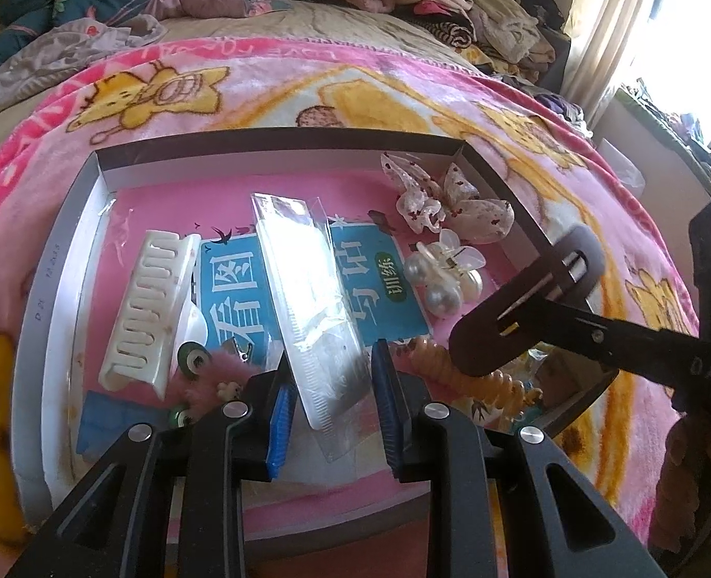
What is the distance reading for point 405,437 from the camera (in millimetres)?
75

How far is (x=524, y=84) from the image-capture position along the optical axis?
1.189m

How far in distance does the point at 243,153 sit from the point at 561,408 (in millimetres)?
268

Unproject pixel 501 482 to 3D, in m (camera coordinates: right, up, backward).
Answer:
(0.040, -0.052, -0.067)

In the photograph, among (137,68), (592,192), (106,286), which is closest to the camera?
(106,286)

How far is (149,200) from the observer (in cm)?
17.9

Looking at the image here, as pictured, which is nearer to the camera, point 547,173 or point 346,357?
point 346,357

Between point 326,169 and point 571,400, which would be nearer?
point 571,400

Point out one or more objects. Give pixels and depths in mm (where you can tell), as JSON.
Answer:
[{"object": "pearl clip", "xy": [445, 276], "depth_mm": 165}, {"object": "pink fuzzy clip", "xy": [217, 384], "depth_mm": 102}, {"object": "orange spiral hair tie", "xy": [481, 387]}, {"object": "shallow grey box", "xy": [285, 138], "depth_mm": 204}, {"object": "clear packet", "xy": [305, 276]}, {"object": "dark brown oval hair clip", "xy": [484, 337], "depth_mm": 140}]

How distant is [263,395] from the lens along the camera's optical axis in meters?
0.086

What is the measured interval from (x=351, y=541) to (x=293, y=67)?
500mm

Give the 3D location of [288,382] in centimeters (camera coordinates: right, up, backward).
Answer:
(-2.0, -2.9, -9.3)

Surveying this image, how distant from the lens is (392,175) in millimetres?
219

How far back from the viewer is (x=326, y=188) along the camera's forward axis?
0.219 m

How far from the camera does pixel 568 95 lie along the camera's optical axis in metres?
1.218

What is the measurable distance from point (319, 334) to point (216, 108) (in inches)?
11.17

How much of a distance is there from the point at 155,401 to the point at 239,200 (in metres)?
0.143

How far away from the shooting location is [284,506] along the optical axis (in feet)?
0.351
